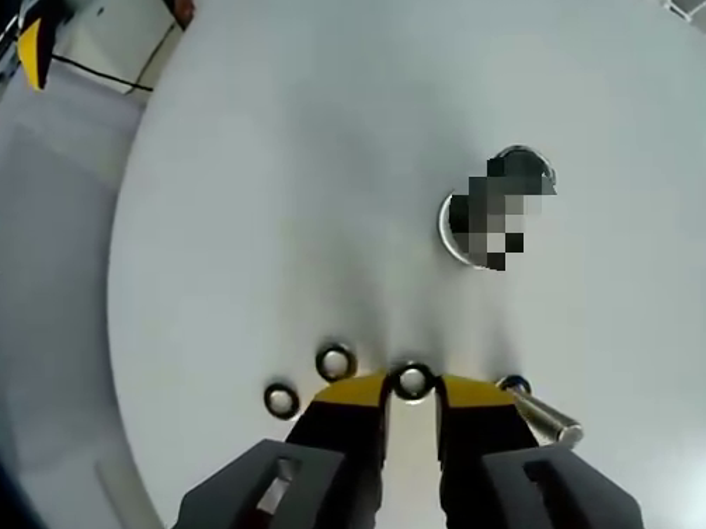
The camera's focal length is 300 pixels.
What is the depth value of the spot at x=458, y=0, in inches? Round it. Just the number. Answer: 6
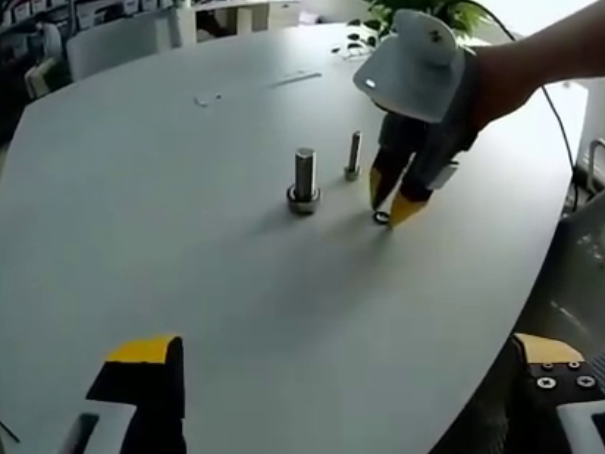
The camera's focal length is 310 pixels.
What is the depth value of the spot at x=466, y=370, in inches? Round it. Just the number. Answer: 8
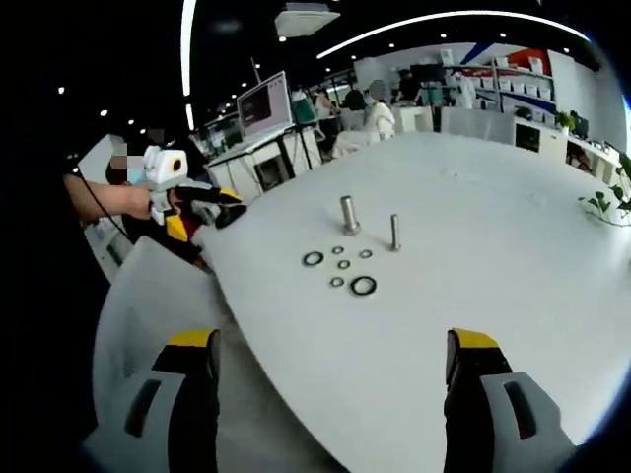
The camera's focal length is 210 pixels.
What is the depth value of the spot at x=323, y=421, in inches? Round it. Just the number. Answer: 5
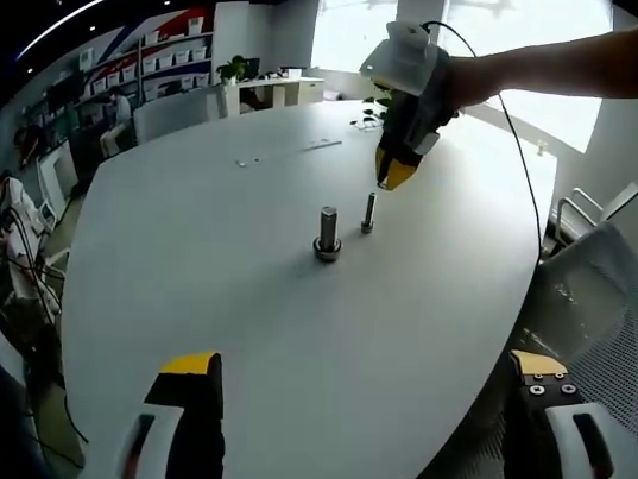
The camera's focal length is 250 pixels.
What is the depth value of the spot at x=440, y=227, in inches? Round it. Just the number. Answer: 15
